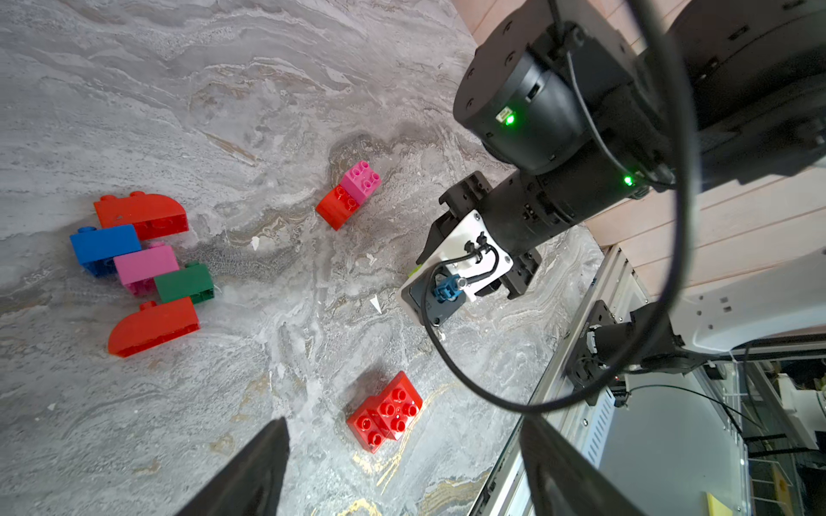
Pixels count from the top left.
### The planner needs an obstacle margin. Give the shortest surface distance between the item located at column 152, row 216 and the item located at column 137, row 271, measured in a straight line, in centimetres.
1.4

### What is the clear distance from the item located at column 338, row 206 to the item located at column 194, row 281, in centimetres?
11.8

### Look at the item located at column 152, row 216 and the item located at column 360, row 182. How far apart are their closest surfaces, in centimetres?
13.9

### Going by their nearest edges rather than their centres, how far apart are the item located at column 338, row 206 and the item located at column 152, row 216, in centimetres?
11.1

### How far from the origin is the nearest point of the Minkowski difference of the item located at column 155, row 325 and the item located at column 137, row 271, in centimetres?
1.3

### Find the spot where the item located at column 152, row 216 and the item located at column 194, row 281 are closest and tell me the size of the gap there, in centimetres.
3.5

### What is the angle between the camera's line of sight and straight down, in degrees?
39

